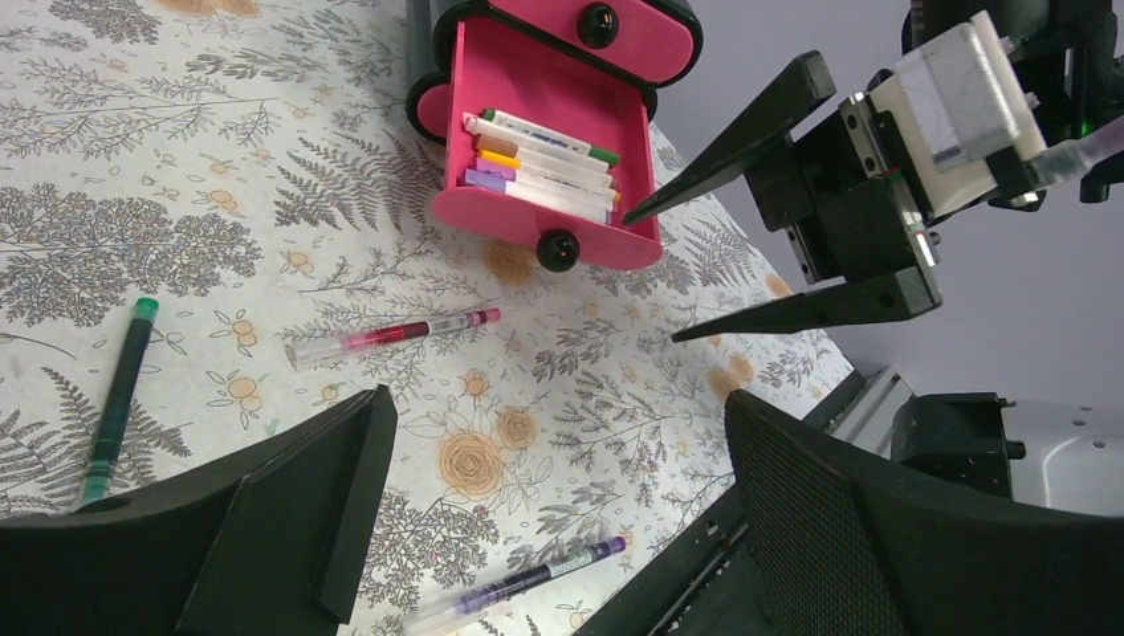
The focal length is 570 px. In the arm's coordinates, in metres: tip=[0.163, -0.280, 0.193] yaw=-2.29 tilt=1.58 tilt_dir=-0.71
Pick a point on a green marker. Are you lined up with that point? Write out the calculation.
Green marker: at (501, 118)
Spot straight below the gripper: (362, 580)
Gap right in the image ≈ 0.011 m
Gap up in the image ≈ 0.308 m
Image right, in the arm's axes = (cos(yaw), sin(yaw)) = (cos(-2.29), sin(-2.29)) = (-0.659, -0.752)
Image up, in the arm's axes = (-sin(yaw), cos(yaw)) = (0.752, -0.659)
Move = gap right * image right + gap up * image up = 0.011 * (-0.659, -0.752) + 0.308 * (0.752, -0.659) = (0.224, -0.211) m
Target = tip + move = (0.163, -0.280) + (0.224, -0.211) = (0.387, -0.491) m
Distance to move = sqrt(0.224^2 + (-0.211)^2) = 0.308 m
Lined up (within 0.02 m)? 0.308 >= 0.02, so no
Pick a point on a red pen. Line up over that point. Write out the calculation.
Red pen: at (325, 350)
Spot straight below the gripper: (362, 580)
Gap right in the image ≈ -0.050 m
Gap up in the image ≈ 0.113 m
Image right, in the arm's axes = (cos(yaw), sin(yaw)) = (cos(-2.29), sin(-2.29)) = (-0.659, -0.752)
Image up, in the arm's axes = (-sin(yaw), cos(yaw)) = (0.752, -0.659)
Move = gap right * image right + gap up * image up = -0.050 * (-0.659, -0.752) + 0.113 * (0.752, -0.659) = (0.118, -0.037) m
Target = tip + move = (0.163, -0.280) + (0.118, -0.037) = (0.281, -0.317) m
Distance to move = sqrt(0.118^2 + (-0.037)^2) = 0.124 m
Lined up before the move (within 0.02 m)? 0.124 >= 0.02, so no
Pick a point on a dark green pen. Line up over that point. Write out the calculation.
Dark green pen: at (118, 403)
Spot straight below the gripper: (362, 580)
Gap right in the image ≈ -0.124 m
Gap up in the image ≈ 0.054 m
Image right, in the arm's axes = (cos(yaw), sin(yaw)) = (cos(-2.29), sin(-2.29)) = (-0.659, -0.752)
Image up, in the arm's axes = (-sin(yaw), cos(yaw)) = (0.752, -0.659)
Move = gap right * image right + gap up * image up = -0.124 * (-0.659, -0.752) + 0.054 * (0.752, -0.659) = (0.122, 0.058) m
Target = tip + move = (0.163, -0.280) + (0.122, 0.058) = (0.285, -0.222) m
Distance to move = sqrt(0.122^2 + 0.058^2) = 0.135 m
Lined up before the move (within 0.02 m)? 0.135 >= 0.02, so no
